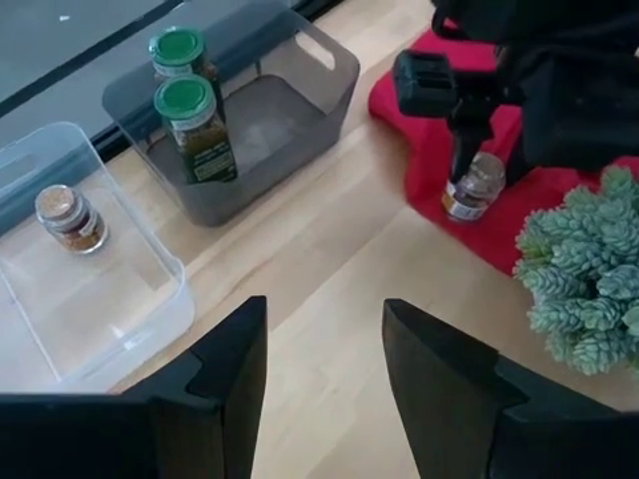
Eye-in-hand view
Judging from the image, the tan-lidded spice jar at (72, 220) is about 67 millimetres long.
